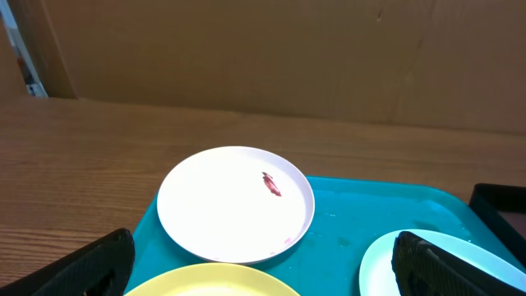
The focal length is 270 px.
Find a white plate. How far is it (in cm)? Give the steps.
Pixel: (236, 204)
Edges: (157, 205), (314, 205)
Apparent size = 314 − 157 = 157 px
Real size ≈ 17.8 cm
Depth = focal length × real size / apparent size = 270 × 17.8 / 157 = 30.6 cm
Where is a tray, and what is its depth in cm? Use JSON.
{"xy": [361, 215], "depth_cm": 34.2}
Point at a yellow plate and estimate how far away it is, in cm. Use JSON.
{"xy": [213, 282], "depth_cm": 24.0}
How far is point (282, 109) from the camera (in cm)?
61.5
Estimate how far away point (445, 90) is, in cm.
57.7
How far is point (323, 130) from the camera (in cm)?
56.0
